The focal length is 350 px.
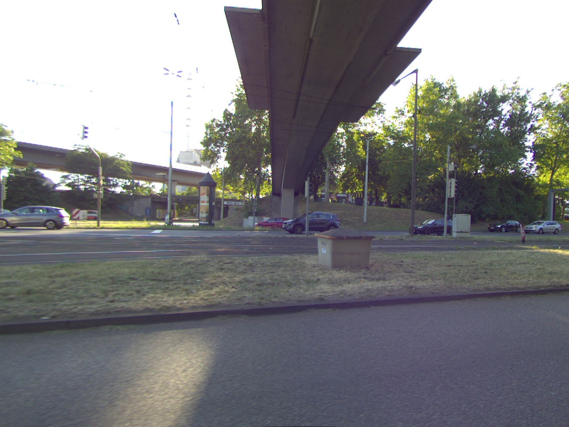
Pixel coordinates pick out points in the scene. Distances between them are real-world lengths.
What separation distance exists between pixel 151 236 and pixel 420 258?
1027 centimetres

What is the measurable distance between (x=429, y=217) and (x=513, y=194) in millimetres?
19005

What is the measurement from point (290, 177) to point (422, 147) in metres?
19.4

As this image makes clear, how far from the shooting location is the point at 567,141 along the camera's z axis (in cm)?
4938

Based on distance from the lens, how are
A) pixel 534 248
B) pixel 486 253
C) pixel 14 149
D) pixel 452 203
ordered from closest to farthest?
pixel 486 253
pixel 534 248
pixel 452 203
pixel 14 149

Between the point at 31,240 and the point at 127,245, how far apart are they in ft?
11.3

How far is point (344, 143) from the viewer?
49.7 meters

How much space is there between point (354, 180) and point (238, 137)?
84.1 feet

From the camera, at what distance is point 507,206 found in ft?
168

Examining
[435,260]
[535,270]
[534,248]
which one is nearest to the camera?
[535,270]

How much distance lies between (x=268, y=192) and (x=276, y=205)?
5947 mm

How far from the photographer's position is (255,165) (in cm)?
5406

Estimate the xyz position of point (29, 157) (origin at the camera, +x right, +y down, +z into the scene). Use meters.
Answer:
(-57.69, -12.28, 82.53)

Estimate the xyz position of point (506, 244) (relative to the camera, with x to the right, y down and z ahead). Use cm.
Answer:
(1005, 135, 1531)

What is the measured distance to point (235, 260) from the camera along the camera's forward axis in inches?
333

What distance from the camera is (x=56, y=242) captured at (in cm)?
1098

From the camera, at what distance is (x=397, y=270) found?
7.67 m

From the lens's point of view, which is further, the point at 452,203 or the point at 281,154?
the point at 452,203

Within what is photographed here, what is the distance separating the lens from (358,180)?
6653cm

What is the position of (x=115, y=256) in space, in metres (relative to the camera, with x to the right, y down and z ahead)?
(-3.98, 0.96, 8.48)

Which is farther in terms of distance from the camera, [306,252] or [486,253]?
[486,253]

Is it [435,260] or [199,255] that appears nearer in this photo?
[199,255]

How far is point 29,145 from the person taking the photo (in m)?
81.2
